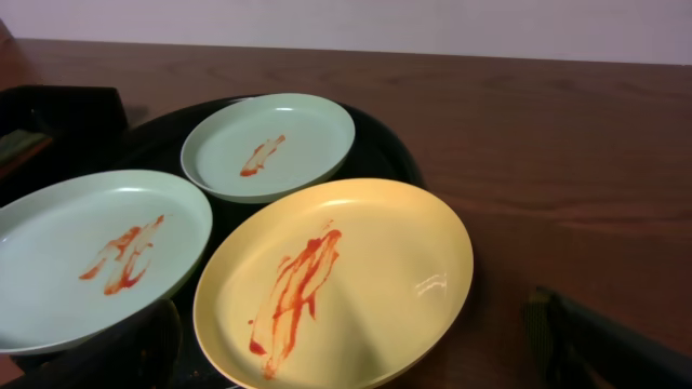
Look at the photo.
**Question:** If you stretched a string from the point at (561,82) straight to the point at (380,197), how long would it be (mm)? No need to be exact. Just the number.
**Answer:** 356

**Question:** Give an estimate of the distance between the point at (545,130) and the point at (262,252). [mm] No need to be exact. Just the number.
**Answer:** 336

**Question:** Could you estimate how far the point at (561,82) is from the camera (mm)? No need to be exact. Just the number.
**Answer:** 472

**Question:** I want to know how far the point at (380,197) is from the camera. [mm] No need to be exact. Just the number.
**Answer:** 291

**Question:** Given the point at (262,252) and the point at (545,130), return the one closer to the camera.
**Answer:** point at (262,252)

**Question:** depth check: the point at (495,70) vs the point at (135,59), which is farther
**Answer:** point at (135,59)

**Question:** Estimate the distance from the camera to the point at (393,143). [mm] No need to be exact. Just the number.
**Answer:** 368

